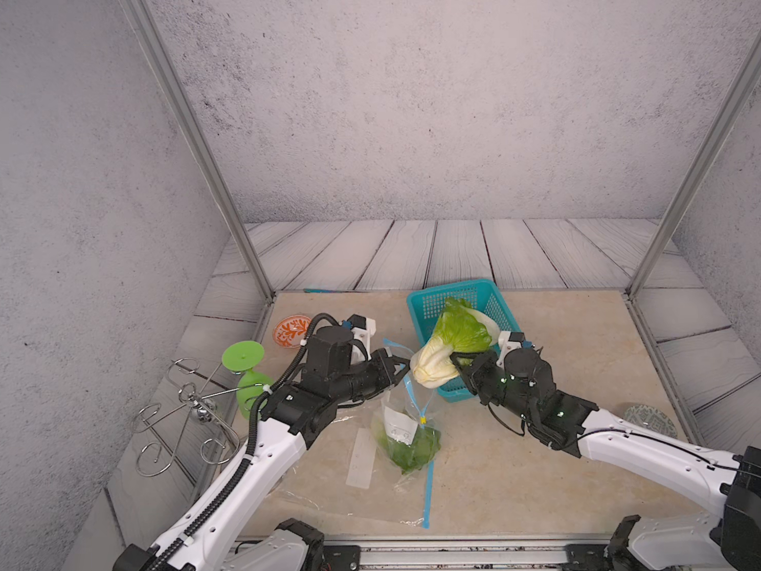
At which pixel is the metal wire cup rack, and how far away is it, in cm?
(197, 398), 64.6 cm
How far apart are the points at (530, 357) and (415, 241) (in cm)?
64.7
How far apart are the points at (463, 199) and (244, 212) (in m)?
0.597
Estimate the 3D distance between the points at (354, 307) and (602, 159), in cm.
79.7
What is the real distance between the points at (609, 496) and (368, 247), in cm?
88.6
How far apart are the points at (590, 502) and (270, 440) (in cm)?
68.6
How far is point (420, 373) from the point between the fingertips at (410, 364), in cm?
4.0
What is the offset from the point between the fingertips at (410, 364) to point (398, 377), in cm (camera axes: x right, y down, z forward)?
-1.9, 1.7, -5.5
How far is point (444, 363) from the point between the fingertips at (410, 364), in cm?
6.5
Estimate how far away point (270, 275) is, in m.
1.224
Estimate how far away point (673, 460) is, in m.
0.475
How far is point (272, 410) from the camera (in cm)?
52.4
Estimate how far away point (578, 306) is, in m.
1.221
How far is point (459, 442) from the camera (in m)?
0.915
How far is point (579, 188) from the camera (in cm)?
100.9
